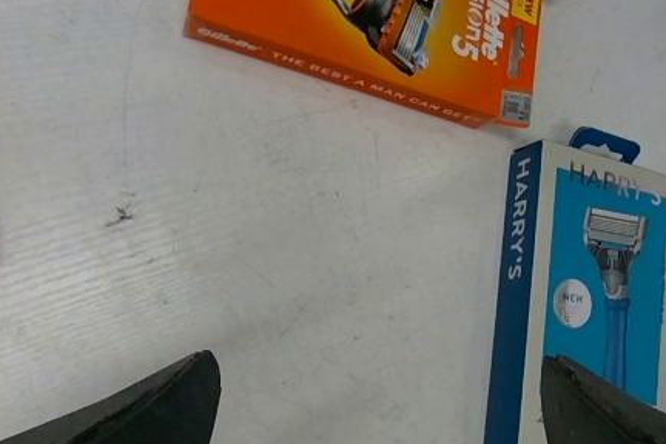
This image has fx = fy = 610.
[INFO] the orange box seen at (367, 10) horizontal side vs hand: left
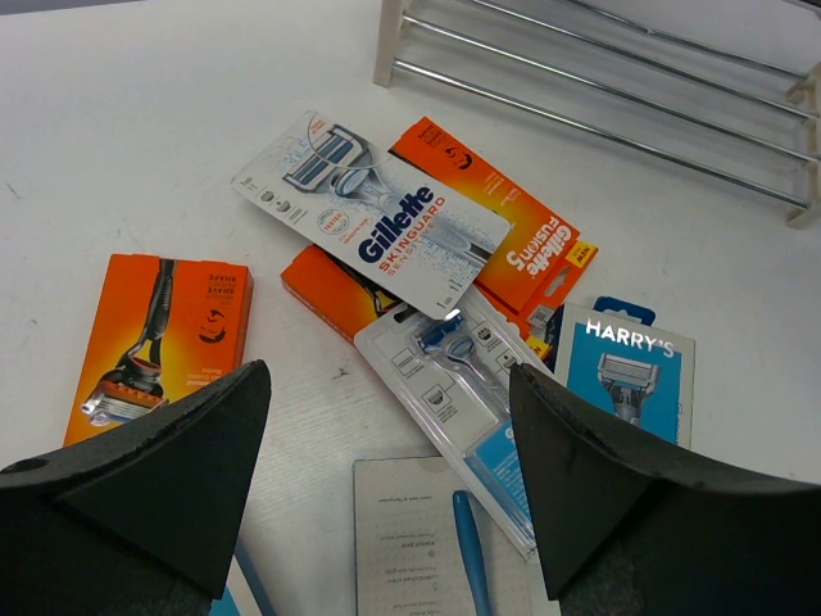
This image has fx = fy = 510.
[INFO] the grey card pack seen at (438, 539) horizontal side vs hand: right
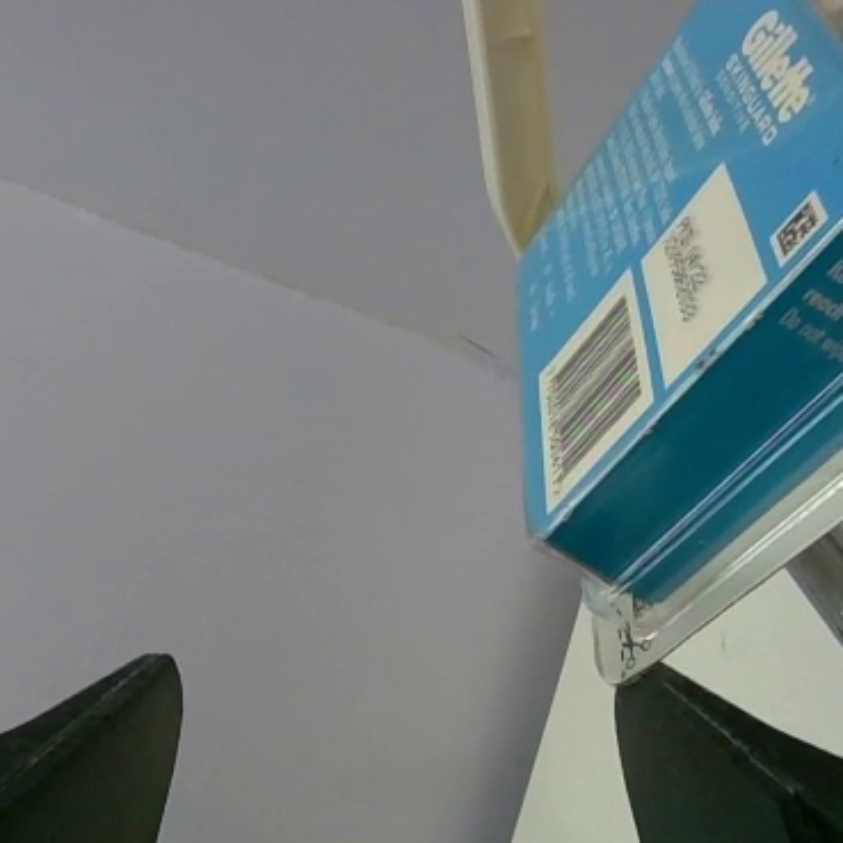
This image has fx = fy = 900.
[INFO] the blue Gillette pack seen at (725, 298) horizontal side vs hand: right
